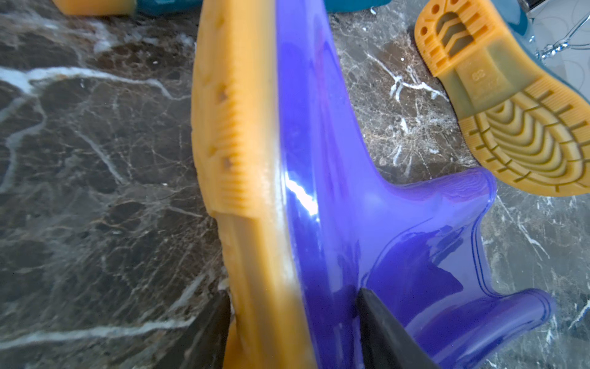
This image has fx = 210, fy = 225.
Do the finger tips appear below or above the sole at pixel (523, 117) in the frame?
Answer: below
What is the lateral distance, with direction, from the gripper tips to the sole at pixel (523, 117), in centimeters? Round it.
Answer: right by 23 centimeters
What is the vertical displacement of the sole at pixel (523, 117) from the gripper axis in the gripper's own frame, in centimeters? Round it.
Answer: up by 5 centimeters
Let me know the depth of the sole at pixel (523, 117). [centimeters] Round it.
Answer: 20 centimeters
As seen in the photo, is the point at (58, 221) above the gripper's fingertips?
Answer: yes
